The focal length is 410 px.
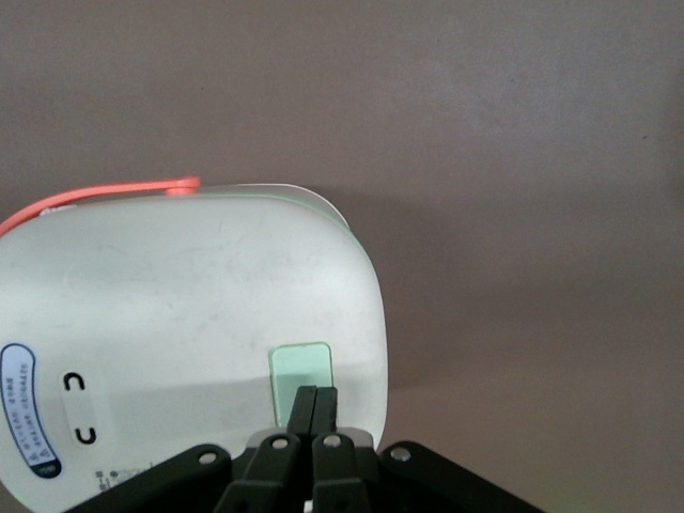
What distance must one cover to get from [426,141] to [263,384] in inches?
9.31

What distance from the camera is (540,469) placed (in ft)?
1.348

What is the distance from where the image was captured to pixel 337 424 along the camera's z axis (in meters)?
0.120

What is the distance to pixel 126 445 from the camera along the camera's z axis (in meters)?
0.178

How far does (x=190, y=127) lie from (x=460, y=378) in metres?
0.318

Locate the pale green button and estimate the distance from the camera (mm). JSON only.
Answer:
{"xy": [299, 373], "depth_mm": 175}

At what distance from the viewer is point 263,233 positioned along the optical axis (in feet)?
0.543

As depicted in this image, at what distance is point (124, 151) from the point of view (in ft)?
1.049

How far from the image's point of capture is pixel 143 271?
0.163 metres

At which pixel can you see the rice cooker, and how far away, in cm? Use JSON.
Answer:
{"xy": [192, 320], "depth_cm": 16.7}

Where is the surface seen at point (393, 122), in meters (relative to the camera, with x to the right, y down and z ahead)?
(0.037, -0.107, 0.326)

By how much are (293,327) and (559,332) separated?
11.89 inches

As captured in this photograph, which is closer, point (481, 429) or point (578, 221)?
point (578, 221)

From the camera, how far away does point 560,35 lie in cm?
31.8

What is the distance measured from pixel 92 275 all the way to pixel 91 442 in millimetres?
76

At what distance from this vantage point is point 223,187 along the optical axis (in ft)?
1.072

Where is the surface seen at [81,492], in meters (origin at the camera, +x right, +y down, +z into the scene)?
(-0.119, 0.106, 0.183)

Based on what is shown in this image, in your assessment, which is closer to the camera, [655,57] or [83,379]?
[83,379]

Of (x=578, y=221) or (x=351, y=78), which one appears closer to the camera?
(x=351, y=78)
